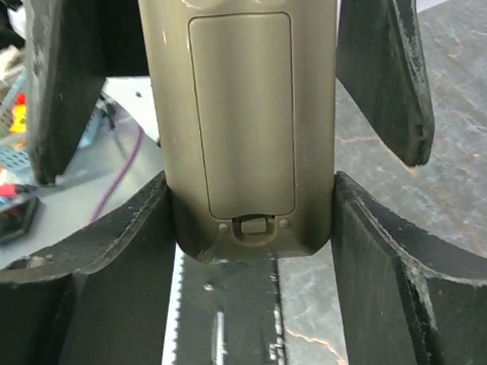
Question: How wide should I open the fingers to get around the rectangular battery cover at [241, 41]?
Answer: Maybe 0.023m.

